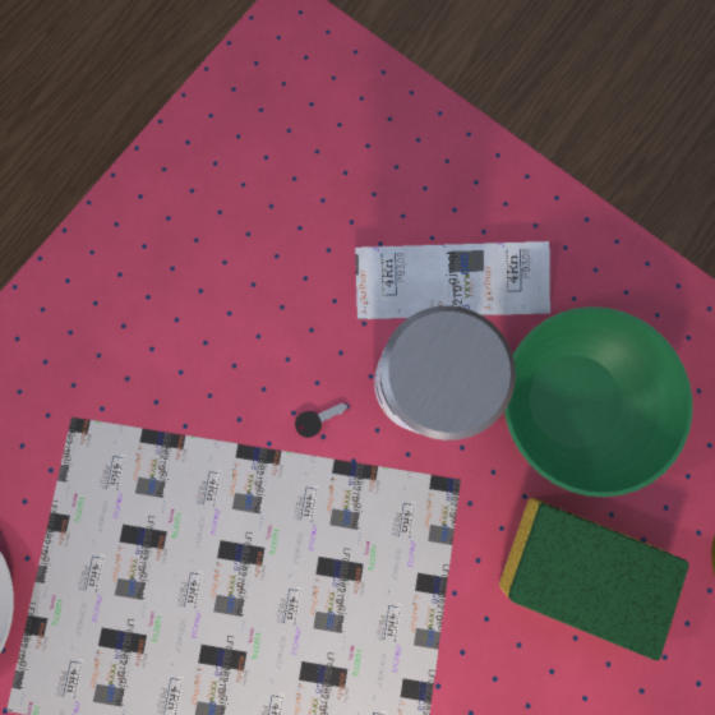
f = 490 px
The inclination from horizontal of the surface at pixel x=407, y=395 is 0°.
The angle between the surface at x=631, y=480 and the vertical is 27°.
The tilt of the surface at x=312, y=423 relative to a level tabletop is 0°.
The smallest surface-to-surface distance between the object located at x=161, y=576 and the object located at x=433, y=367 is 3.0 centimetres.
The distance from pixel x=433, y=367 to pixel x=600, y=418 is 17.8 centimetres.
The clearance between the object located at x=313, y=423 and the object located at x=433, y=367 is 2.3 centimetres.
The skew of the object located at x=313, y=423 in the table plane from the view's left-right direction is 34°.
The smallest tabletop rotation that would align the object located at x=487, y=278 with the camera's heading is 89°.
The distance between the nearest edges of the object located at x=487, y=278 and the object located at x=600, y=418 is 2.4 centimetres.
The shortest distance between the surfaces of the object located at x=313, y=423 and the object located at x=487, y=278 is 6.6 centimetres.
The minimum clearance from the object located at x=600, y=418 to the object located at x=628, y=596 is 1.8 centimetres.
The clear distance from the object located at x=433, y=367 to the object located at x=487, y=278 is 1.5 centimetres.
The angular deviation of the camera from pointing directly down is 6°.
